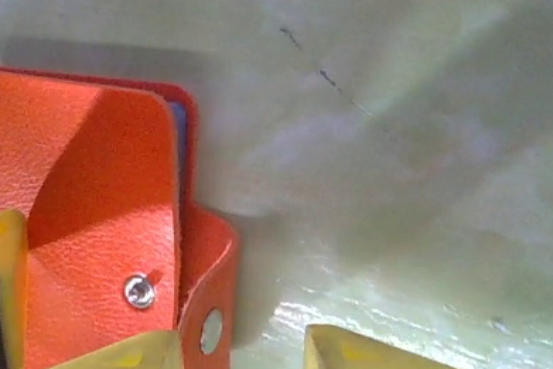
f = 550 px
1. how far till the fingertips are even with the orange card holder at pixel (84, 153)
2.1 inches
2. Before grasping the orange card holder, should you move the gripper right? True or false?
false
3. gripper cam: up or down to line up with the orange card holder?
up
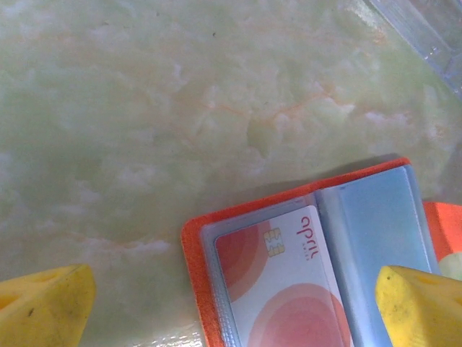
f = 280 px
4. how far till the fingertips are even with the orange folding card holder at pixel (446, 233)
2.9 inches
5. Before grasping the orange folding card holder at pixel (446, 233), should you move the gripper right? True or false?
true
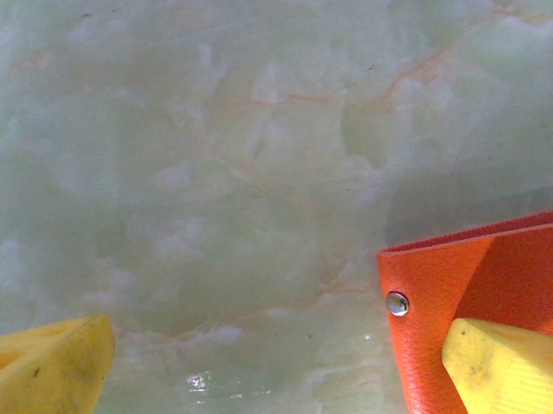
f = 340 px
6. Before grasping the orange folding card holder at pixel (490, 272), should you move the gripper right? True or false?
true
